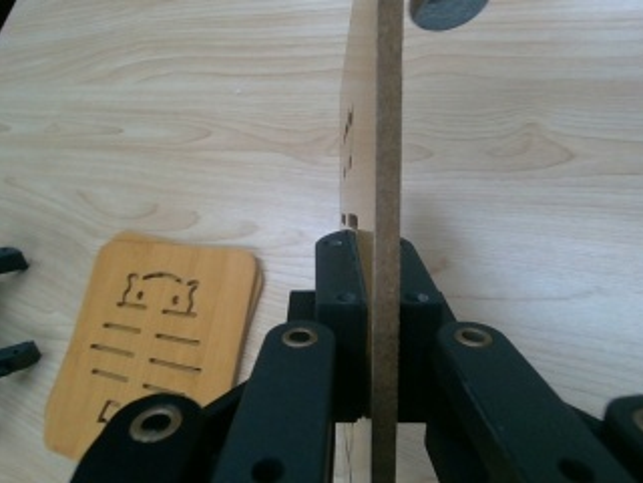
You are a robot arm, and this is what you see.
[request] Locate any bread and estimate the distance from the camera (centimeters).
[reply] no bread in view
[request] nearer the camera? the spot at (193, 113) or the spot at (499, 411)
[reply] the spot at (499, 411)
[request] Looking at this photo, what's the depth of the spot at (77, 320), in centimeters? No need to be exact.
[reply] about 30 cm
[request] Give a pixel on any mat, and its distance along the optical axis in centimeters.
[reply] (386, 151), 7 cm
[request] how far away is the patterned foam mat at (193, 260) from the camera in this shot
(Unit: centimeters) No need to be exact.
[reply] not in view
